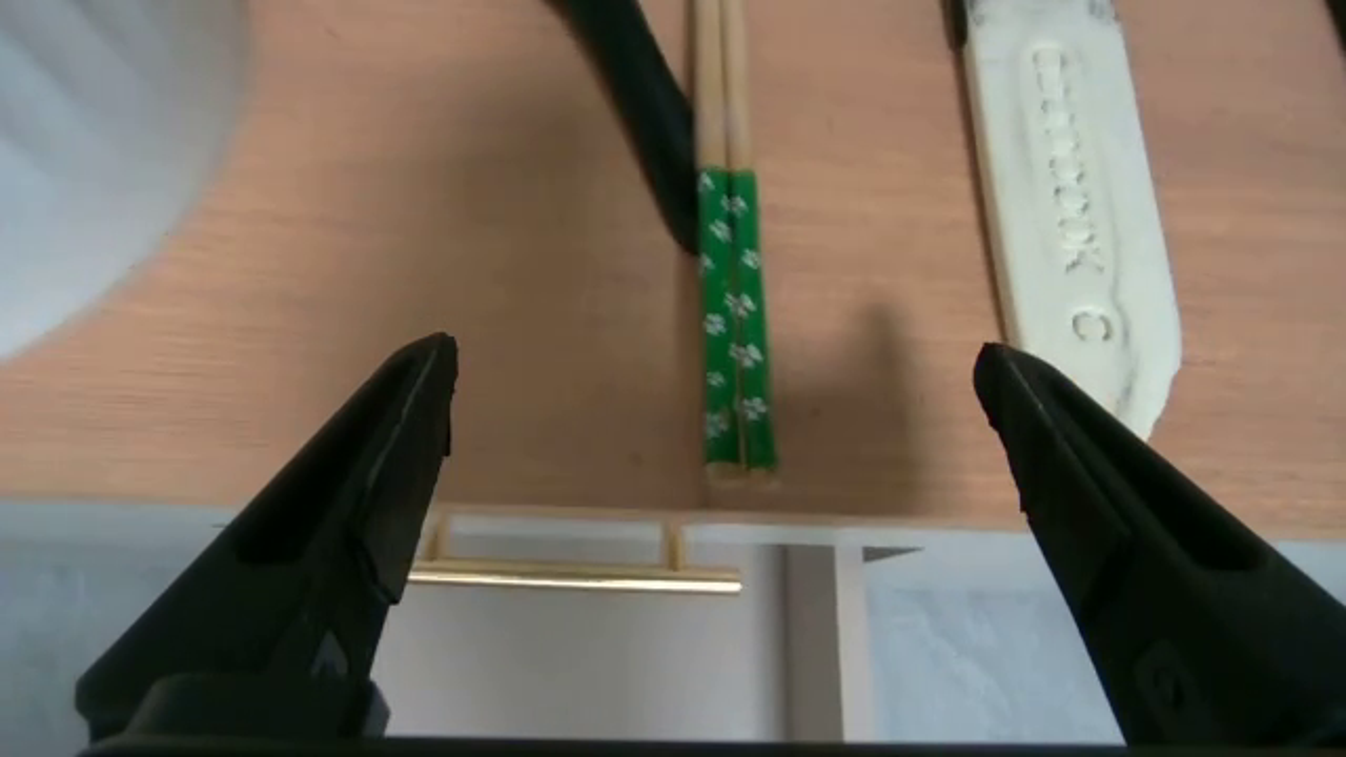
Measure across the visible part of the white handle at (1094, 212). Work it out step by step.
Real span ≈ 4.8 cm
Endpoints: (990, 231), (1156, 202)
Apparent span = √((1156 − 990)² + (231 − 202)²) = 169 px
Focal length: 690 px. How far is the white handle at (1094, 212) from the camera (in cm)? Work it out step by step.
Depth = focal length × real span ÷ apparent span = 690 × 4.8 ÷ 169 = 19.6 cm
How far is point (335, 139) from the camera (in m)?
0.19
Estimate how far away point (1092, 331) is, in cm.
17.0
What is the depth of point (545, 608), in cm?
53.0
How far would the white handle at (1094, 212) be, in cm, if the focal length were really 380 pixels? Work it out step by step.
Depth = focal length × real span ÷ apparent span = 380 × 4.8 ÷ 169 = 10.8 cm
